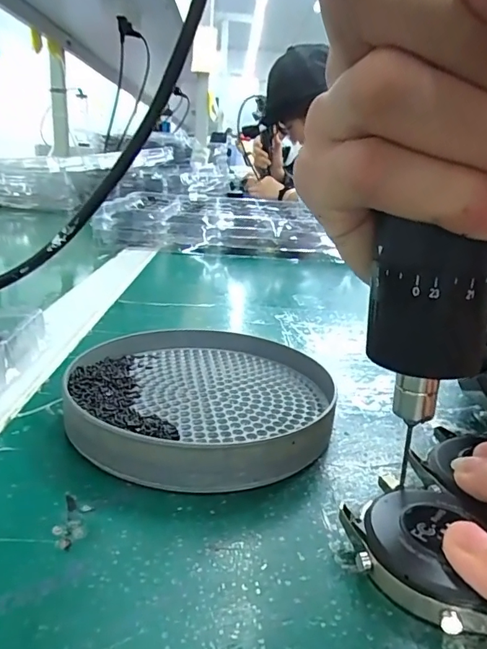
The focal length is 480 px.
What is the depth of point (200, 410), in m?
0.201
